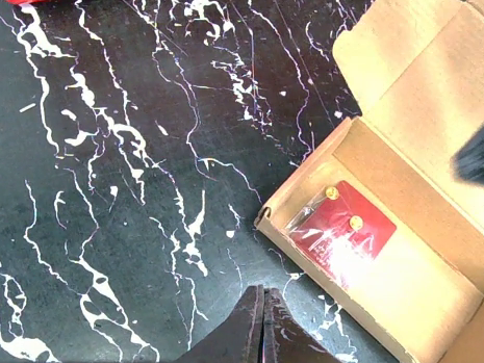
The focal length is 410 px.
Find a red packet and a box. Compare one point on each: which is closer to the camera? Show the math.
Red packet: pixel (344, 233), depth ≈ 31.4 cm
Box: pixel (431, 61), depth ≈ 26.0 cm
Depths: 26.0 < 31.4
Closer to the camera: box
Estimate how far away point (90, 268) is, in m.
0.284
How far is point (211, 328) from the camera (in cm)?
10.0
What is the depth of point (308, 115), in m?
0.332
